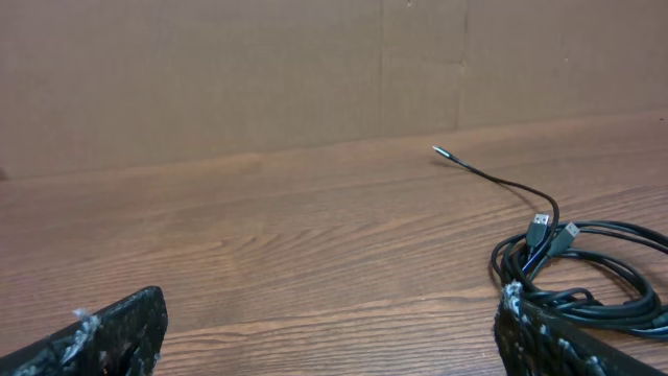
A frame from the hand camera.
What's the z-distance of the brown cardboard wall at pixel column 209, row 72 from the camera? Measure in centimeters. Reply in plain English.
The distance between the lens and the brown cardboard wall at pixel column 209, row 72 is 54.9 cm.
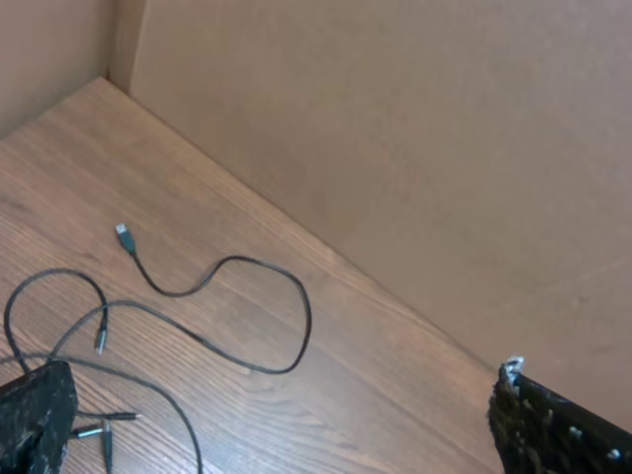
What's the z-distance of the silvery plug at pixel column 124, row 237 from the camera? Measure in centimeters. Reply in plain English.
The distance between the lens and the silvery plug at pixel column 124, row 237 is 58.2 cm.
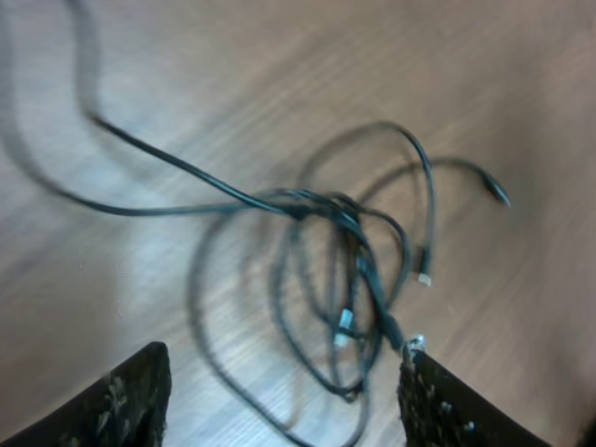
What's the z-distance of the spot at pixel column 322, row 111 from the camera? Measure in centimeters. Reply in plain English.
The distance between the lens and the spot at pixel column 322, row 111 is 31.9 cm.
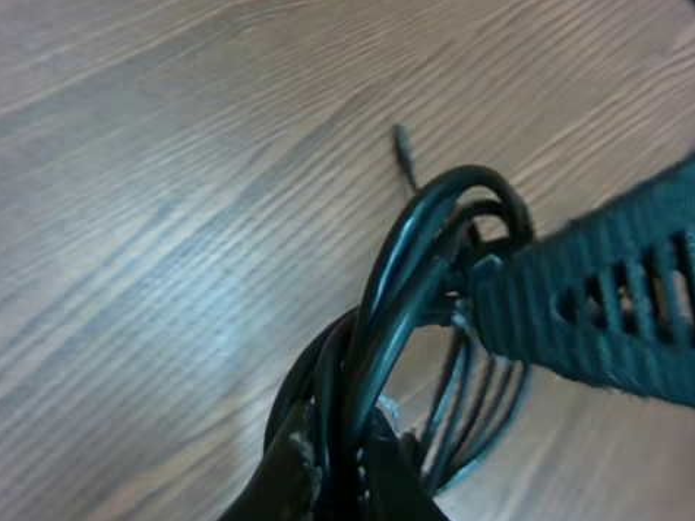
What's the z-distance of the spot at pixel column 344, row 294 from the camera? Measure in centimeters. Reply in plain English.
The distance between the lens and the spot at pixel column 344, row 294 is 31.6 cm.
